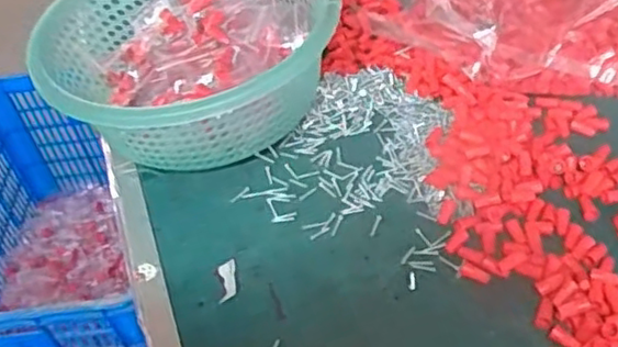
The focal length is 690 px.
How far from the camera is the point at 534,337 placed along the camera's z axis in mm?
489

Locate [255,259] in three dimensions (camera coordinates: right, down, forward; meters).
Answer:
(-0.044, 0.071, 0.575)

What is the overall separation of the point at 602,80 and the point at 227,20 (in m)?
0.371

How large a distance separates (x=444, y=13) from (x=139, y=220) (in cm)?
34.7

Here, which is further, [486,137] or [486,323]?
[486,137]

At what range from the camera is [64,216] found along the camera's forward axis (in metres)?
1.679

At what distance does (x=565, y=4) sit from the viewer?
2.377 ft

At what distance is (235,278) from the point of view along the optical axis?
22.21 inches

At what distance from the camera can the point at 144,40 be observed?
2.340ft

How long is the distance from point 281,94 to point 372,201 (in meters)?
0.122

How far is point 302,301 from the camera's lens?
541 mm

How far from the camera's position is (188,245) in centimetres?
59.4

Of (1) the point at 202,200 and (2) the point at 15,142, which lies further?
(2) the point at 15,142

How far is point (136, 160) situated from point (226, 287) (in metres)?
0.159

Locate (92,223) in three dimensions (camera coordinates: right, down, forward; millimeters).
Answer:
(-497, 115, 1633)

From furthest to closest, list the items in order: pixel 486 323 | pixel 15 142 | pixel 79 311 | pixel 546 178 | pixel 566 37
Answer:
pixel 15 142 > pixel 79 311 > pixel 566 37 > pixel 546 178 > pixel 486 323

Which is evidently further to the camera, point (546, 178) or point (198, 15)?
point (198, 15)

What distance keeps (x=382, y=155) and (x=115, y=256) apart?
3.457ft

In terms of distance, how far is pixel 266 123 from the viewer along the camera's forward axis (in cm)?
60.7

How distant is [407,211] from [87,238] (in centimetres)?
114.9

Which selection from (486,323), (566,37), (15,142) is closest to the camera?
(486,323)

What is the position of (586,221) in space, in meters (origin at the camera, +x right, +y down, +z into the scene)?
(0.228, 0.039, 0.556)

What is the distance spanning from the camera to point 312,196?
0.614 meters
